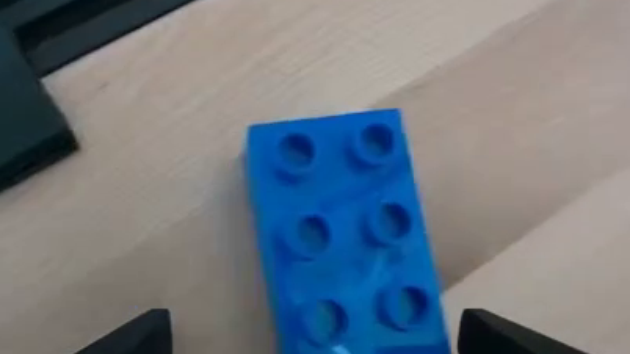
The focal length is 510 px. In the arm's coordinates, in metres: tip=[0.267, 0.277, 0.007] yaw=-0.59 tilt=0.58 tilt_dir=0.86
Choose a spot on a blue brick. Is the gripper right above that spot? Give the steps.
Blue brick: at (354, 278)
Going straight down, the gripper lands at: (315, 326)
Offset right in the picture ≈ 0.004 m
Offset up in the picture ≈ 0.007 m
Picture right, in the arm's axes = (cos(yaw), sin(yaw)) = (cos(-0.59), sin(-0.59)) = (0.831, -0.556)
Picture up, in the arm's axes = (-sin(yaw), cos(yaw)) = (0.556, 0.831)
Move = offset right × picture right + offset up × picture up = 0.004 × (0.831, -0.556) + 0.007 × (0.556, 0.831) = (0.007, 0.004) m
Goal = tip + move = (0.267, 0.277) + (0.007, 0.004) = (0.274, 0.281) m
Distance to move = √(0.007² + 0.004²) = 0.008 m
Lined up (within 0.02 m)? 0.008 < 0.02, so yes
